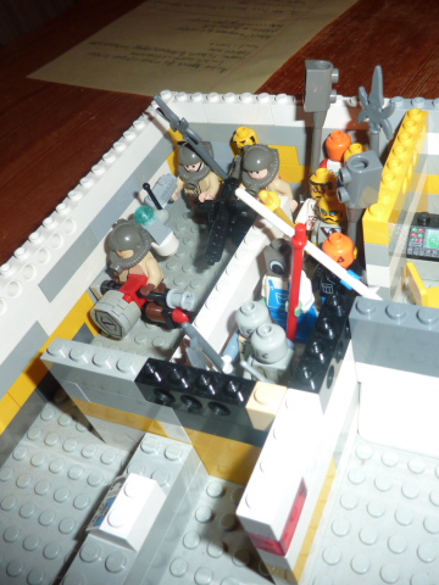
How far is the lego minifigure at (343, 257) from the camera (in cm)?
19.6
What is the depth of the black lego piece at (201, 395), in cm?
14.5
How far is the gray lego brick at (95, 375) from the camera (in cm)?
15.9
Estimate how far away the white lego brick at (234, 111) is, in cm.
24.3
